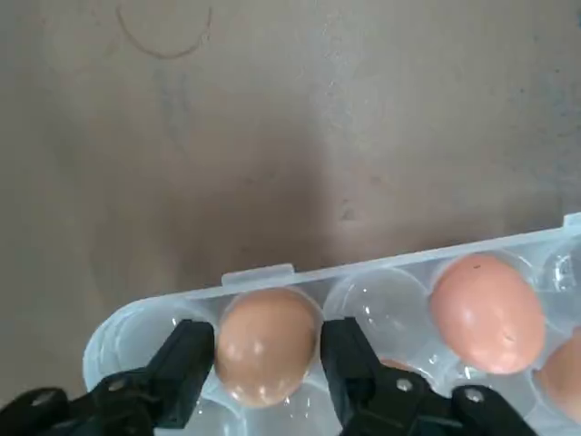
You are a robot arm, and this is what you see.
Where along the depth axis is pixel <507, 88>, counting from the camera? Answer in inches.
~6.5 inches.
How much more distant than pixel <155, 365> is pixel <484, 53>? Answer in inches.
~2.3 inches.
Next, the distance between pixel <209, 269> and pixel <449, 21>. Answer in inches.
~6.4 inches.
